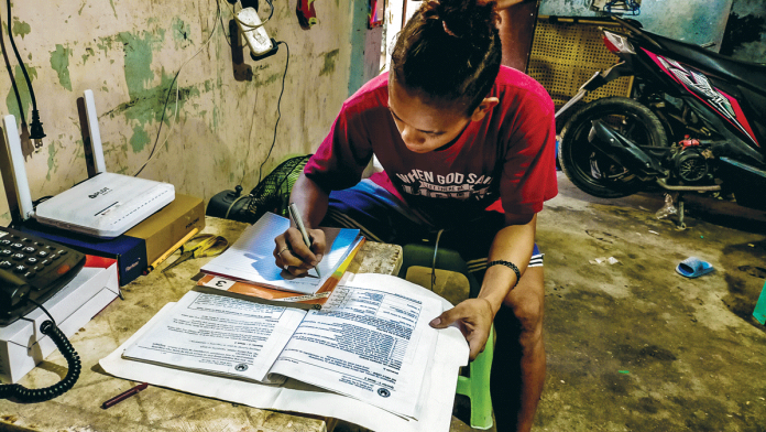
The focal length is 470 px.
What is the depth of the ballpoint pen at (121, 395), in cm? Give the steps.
Edge pixels: (101, 407), (148, 383)
Actual span across the view ≈ 6.9 cm
Span in pixels = √((148 - 101)² + (407 - 383)²) = 53 px
Depth = focal length × actual span / span in pixels = 470 × 6.9 / 53 = 61.2 cm
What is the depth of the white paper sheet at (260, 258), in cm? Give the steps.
Edge pixels: (201, 271), (358, 230)
Actual span across the view ≈ 32.2 cm
Span in pixels = √((358 - 201)² + (271 - 230)²) = 162 px
Depth = focal length × actual span / span in pixels = 470 × 32.2 / 162 = 93.4 cm
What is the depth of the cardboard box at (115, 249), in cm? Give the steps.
Edge pixels: (15, 228), (146, 251)
Actual span across the view ≈ 24.0 cm
Span in pixels = √((146 - 15)² + (251 - 228)²) = 133 px
Depth = focal length × actual span / span in pixels = 470 × 24.0 / 133 = 84.8 cm
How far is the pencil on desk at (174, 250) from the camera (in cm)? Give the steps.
Edge pixels: (144, 273), (198, 228)
Actual span across the view ≈ 14.4 cm
Span in pixels = √((198 - 144)² + (273 - 228)²) = 70 px
Depth = focal length × actual span / span in pixels = 470 × 14.4 / 70 = 96.7 cm
